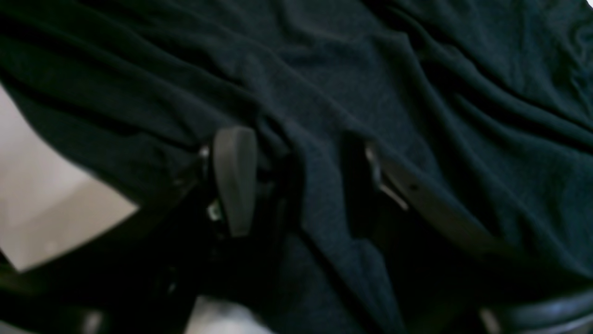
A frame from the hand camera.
Now find how far the point at (252,81) is from the point at (91,147). (in cm)
=> Around 10.4 cm, point to point.
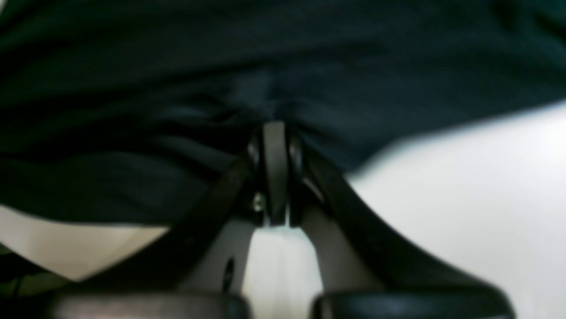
Now find how far the point at (405,167) is from the point at (488,141). (in cm)
=> Around 4.3 cm, point to point.
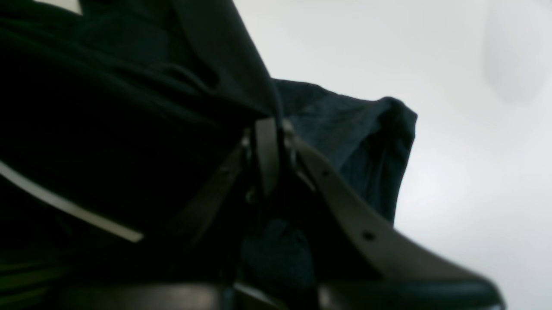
Now find how far the point at (534,273) is from the point at (482,74). (in cm)
=> Around 18.1 cm, point to point.
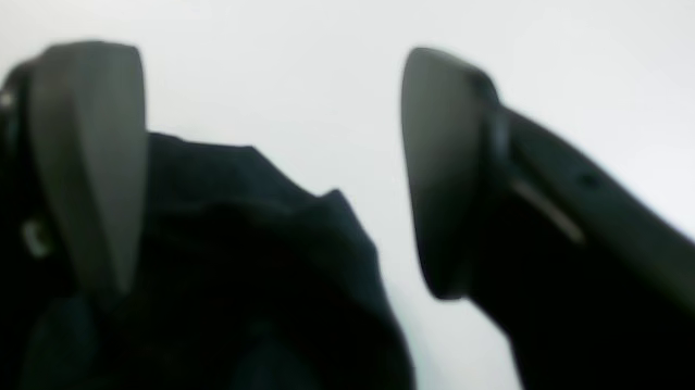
Now find how far the point at (22,8) is from the point at (182,42). (in cm)
=> Around 5.2 cm, point to point.
